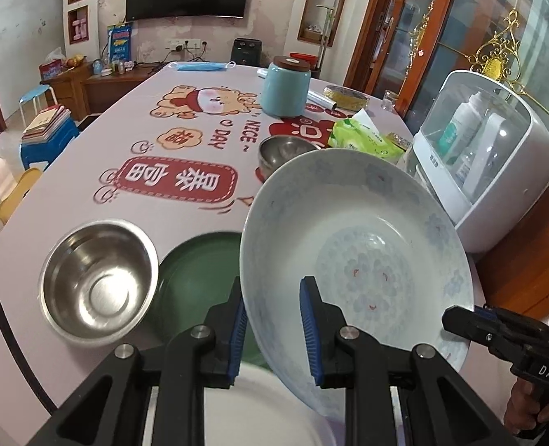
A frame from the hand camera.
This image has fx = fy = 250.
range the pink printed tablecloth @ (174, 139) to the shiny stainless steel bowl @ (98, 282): 30.8 cm.
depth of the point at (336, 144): 49.5 cm.
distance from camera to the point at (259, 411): 19.9 cm.
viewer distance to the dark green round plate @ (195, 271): 27.9 cm.
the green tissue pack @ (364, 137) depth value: 45.4 cm.
